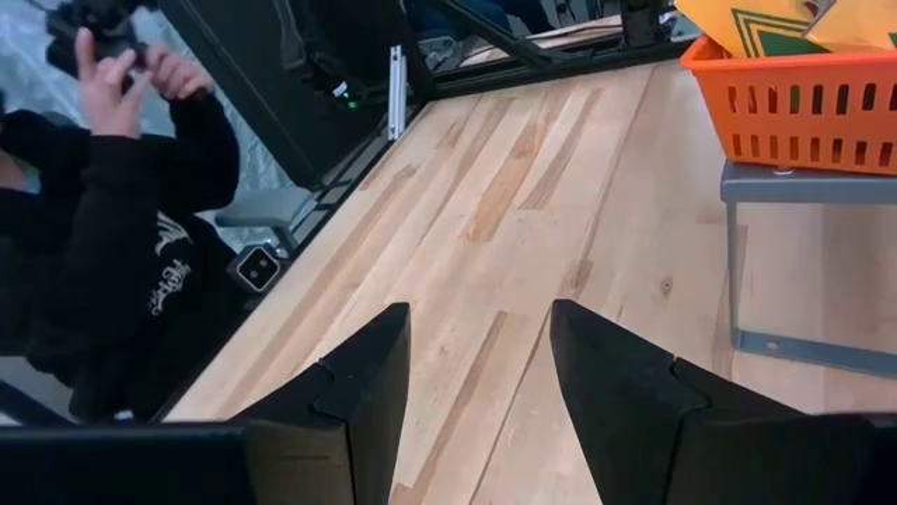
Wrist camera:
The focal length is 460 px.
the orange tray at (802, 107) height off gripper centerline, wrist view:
1.8 in up
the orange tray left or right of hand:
right
